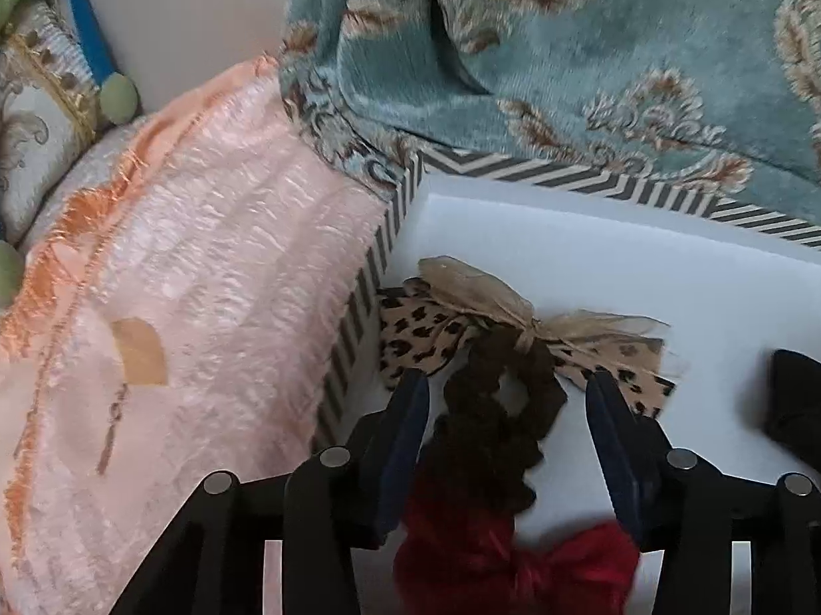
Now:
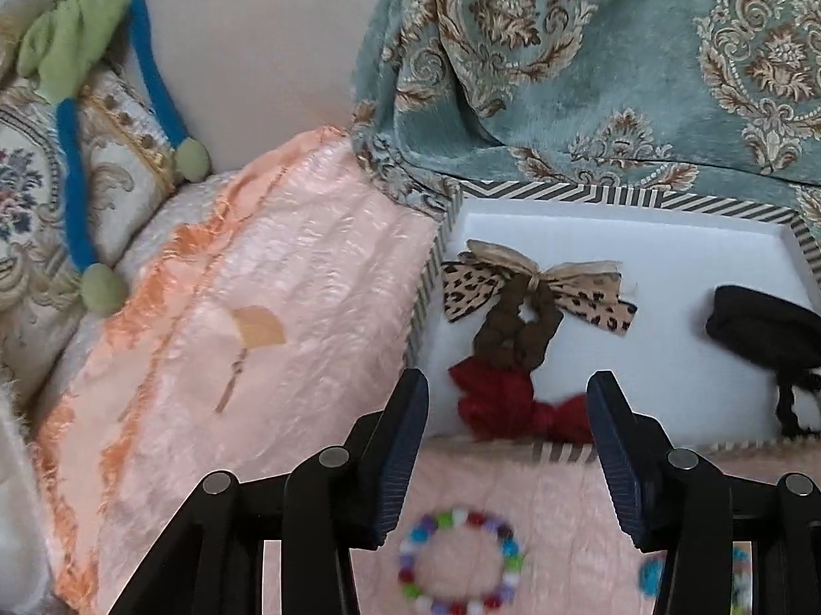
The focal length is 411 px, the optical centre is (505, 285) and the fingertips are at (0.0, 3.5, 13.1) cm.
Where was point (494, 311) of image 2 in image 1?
[457, 386]
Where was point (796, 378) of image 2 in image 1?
out of view
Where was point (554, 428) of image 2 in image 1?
[543, 590]
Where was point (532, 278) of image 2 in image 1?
[523, 333]
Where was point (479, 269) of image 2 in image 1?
[437, 305]
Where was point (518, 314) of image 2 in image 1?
[496, 393]
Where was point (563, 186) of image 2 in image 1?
[575, 172]
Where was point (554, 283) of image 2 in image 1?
[558, 346]
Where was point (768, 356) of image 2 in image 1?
out of view
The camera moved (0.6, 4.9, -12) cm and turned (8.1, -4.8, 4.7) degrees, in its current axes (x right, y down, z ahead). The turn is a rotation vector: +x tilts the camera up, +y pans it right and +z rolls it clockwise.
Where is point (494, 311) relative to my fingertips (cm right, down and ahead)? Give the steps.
Same point in image 1: (457, 386)
Lens distortion: small
Corrected for the turn = (457, 386) rotated by (-8.1, 4.8, -4.7) degrees = (501, 452)
Disparity in y = 452 − 311 = 141 px
Pixels from centre = 452 − 285 = 167 px
Depth = (focal length × move down − pixels from centre × move ahead) ÷ disparity = (411 × 4.9 − 167 × (-12)) ÷ 141 = (2013.9 − (-2004)) ÷ 141 = 4017.9 ÷ 141 = 28.5 cm
Right of the camera = (x − centre x) × depth ÷ focal length = (494 − 505) × 28.5 ÷ 411 = -0.8 cm
Down from the camera = (y − centre y) × depth ÷ focal length = (311 − 285) × 28.5 ÷ 411 = 1.8 cm
Offset = (right, down, depth) − fingertips = (-0.8, 1.8, 28.5) − (0.0, 3.5, 13.1) = (-0.8, -1.7, 15.4) cm
Between the fingers? no
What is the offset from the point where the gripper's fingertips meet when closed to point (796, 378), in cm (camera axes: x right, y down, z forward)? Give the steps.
Same point in image 1: out of view, so can't triangulate
Depth by eye ≈ 23.7 cm
Right of the camera ≈ 21.1 cm
Down from the camera ≈ 6.8 cm
Offset = (right, down, depth) − fingertips = (21.1, 6.8, 23.7) − (0.0, 3.5, 13.1) = (21.1, 3.3, 10.6) cm
Between the fingers? no
